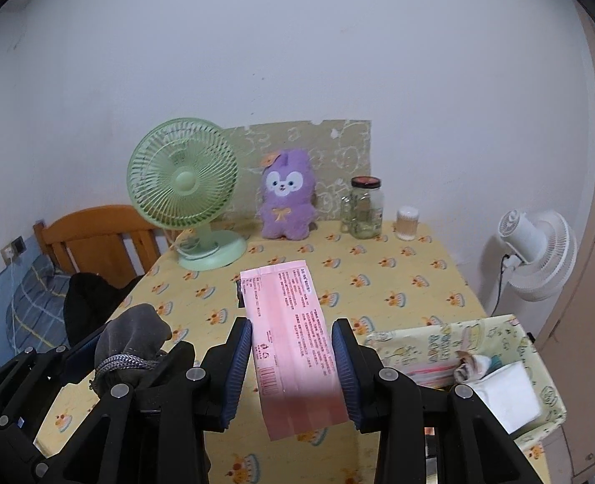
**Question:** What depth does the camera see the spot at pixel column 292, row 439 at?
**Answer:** Approx. 216 mm.

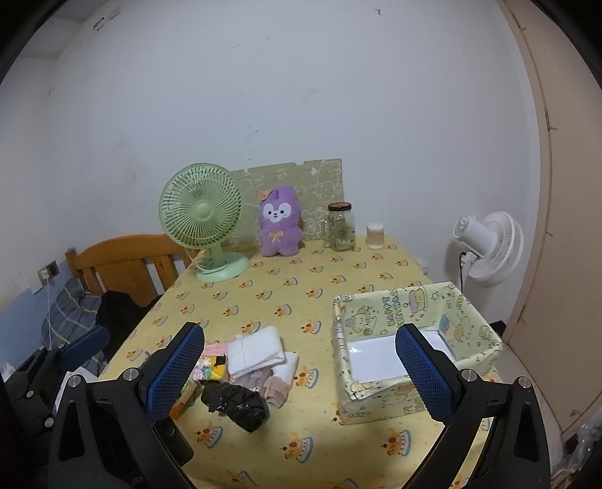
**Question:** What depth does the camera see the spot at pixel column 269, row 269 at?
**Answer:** Approx. 655 mm.

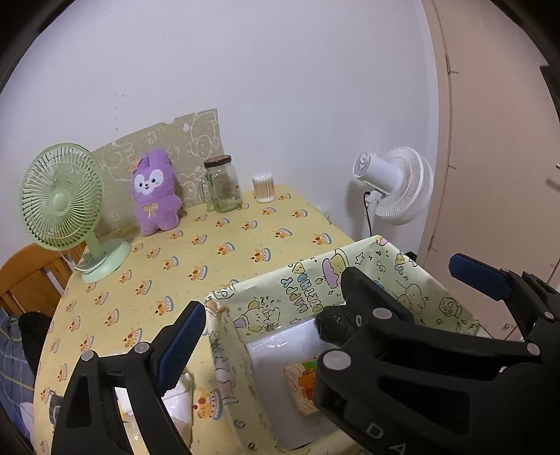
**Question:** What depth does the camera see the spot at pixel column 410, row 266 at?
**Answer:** Approx. 185 mm.

